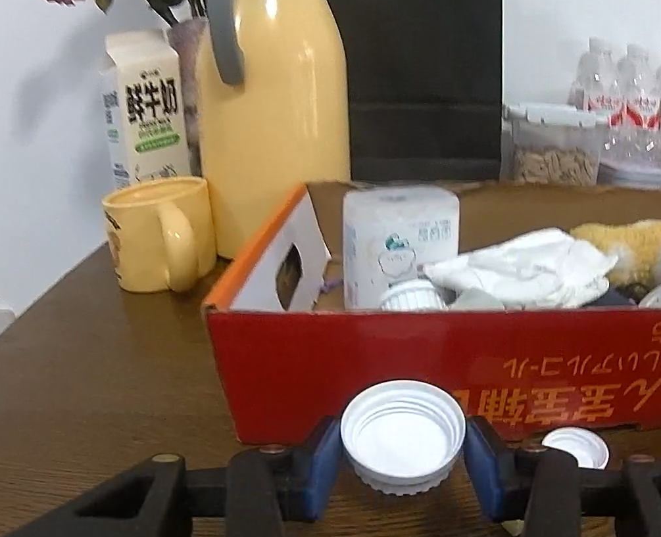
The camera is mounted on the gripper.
The scene depth at the black paper bag located at [422, 59] is 49.7 centimeters.
The scene depth at the yellow thermos jug located at [276, 117] is 39.3 centimeters.
The scene depth at the dark brown wooden table located at [79, 367] is 29.4 centimeters.
The scene depth at the milk carton located at [143, 110] is 47.1 centimeters.
The scene depth at the spot at [656, 367] is 17.4 centimeters.
The scene depth at the spot at [169, 146] is 50.1 centimeters.
For the spot at [595, 111] versus the spot at [607, 490], the deeper object is the spot at [595, 111].
